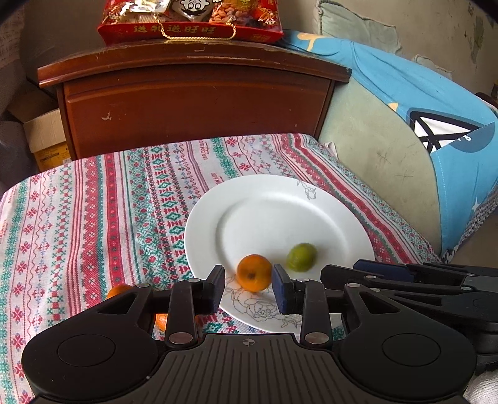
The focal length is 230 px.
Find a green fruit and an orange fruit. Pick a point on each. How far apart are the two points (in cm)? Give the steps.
Green fruit: at (301, 257), depth: about 20.7 cm
Orange fruit: at (254, 273), depth: about 18.4 cm
Gap across the image: about 4.4 cm
Depth gap = 20.7 - 18.4 = 2.3 cm
Distance = sqrt(gap across the image^2 + depth gap^2) = sqrt(4.4^2 + 2.3^2) = 5.0 cm
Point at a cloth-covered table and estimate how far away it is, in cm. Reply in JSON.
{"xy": [77, 218], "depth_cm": 21.8}
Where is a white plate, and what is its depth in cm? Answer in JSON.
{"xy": [326, 205], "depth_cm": 28.6}
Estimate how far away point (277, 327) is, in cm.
16.6
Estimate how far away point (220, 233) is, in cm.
23.4
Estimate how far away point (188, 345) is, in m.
0.056
